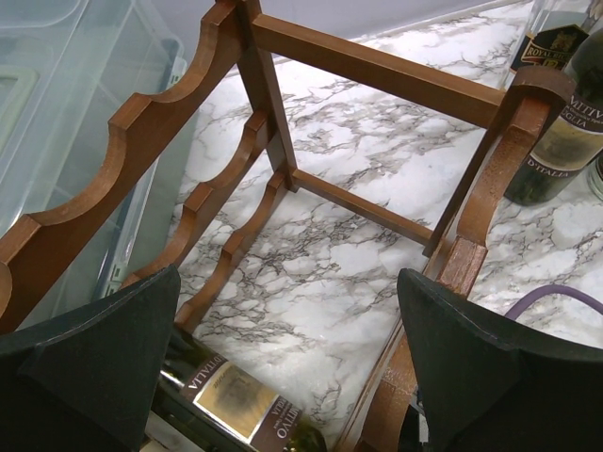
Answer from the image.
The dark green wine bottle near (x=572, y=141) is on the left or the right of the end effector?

Right.

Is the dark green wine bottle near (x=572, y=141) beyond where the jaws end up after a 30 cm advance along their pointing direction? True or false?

False.

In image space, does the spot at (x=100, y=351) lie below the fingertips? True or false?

True.

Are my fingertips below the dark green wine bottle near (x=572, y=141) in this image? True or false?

True.

